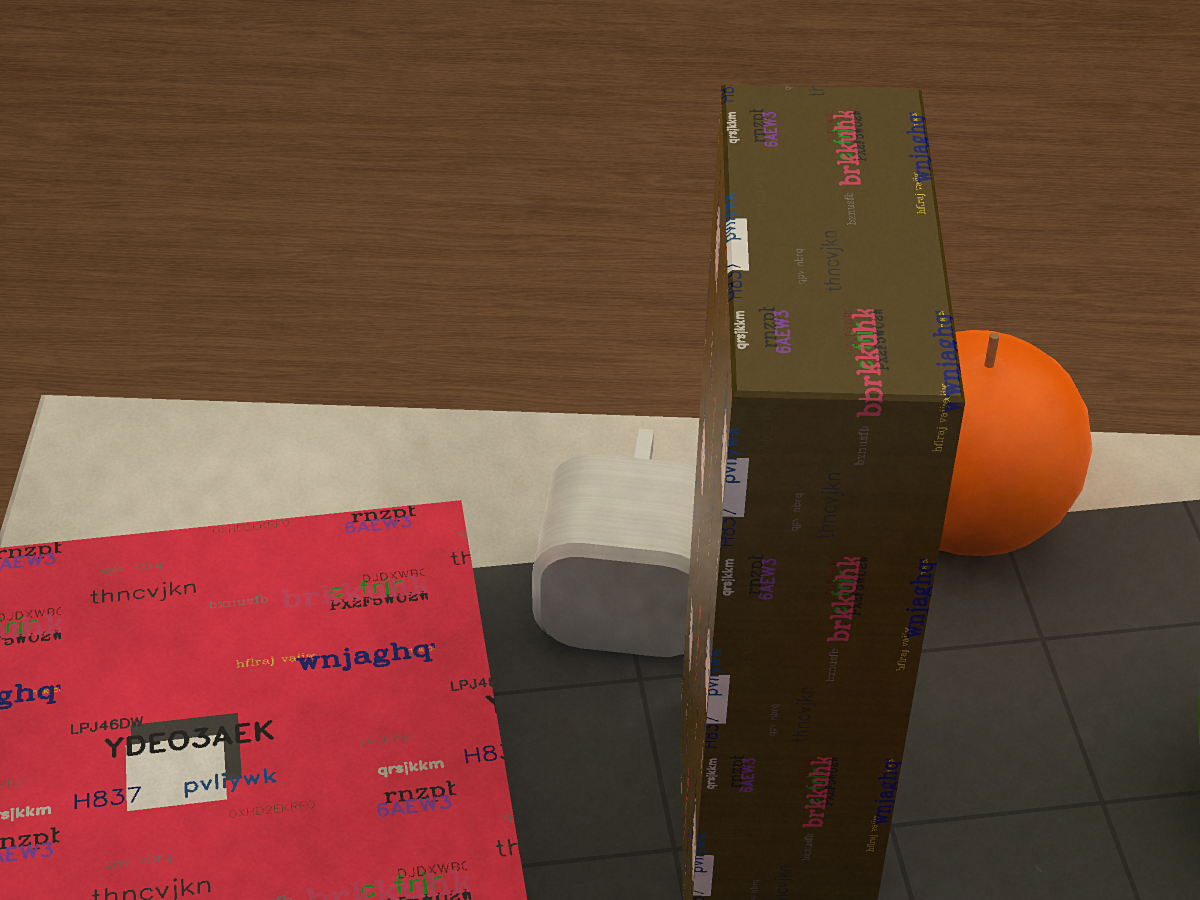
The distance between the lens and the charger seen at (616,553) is 57 centimeters.
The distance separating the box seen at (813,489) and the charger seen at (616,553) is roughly 17 centimeters.
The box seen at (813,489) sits 40 centimeters from the camera.
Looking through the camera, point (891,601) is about 42 centimeters away.
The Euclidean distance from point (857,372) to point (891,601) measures 5 centimeters.
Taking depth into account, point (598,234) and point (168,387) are 42 centimeters apart.
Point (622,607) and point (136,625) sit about 12 centimeters from each other.
